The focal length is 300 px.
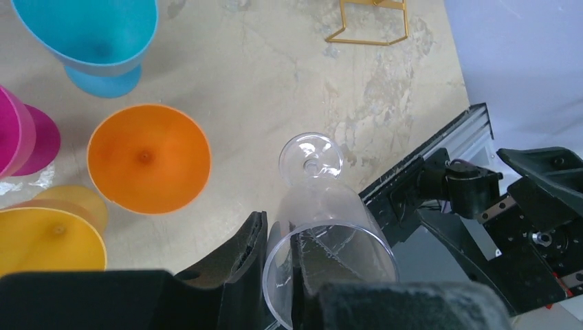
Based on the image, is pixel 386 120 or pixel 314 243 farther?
pixel 386 120

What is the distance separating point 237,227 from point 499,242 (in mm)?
317

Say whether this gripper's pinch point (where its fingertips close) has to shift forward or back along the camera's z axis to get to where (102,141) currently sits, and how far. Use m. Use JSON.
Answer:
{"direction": "forward", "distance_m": 0.064}

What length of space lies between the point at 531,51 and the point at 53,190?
2.755 feet

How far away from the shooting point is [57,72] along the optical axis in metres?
0.312

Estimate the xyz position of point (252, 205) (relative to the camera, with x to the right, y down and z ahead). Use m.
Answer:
(-0.064, 0.055, 0.435)

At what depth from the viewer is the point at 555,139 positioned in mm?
653

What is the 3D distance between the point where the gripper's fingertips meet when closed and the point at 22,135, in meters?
0.168

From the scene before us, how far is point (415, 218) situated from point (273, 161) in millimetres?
343

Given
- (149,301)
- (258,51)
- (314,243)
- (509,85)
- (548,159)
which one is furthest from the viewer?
(509,85)

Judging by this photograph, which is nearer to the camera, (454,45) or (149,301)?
(149,301)

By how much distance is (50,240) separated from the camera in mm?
270

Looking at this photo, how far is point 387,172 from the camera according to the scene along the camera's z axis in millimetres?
577

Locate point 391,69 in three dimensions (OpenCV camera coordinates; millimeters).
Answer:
(185, -190, 571)

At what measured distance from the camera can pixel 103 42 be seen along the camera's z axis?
283 millimetres

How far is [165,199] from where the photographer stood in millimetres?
244

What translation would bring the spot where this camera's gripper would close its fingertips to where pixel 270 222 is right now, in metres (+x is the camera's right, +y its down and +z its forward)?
(-0.031, 0.059, 0.305)

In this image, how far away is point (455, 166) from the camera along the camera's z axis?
0.540m

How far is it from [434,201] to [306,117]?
0.335 meters

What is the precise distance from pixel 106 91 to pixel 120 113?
0.166 meters

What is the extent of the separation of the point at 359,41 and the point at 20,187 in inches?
20.27

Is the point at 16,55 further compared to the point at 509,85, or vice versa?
the point at 509,85

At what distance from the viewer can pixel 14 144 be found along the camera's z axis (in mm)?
200

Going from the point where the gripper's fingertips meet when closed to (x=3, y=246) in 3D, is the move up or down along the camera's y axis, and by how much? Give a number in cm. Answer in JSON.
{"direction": "down", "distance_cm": 3.5}

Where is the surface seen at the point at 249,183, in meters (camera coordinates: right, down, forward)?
(-0.068, 0.023, 0.431)

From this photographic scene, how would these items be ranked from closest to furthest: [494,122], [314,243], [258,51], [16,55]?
[314,243], [16,55], [258,51], [494,122]

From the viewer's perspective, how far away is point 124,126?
0.230 m
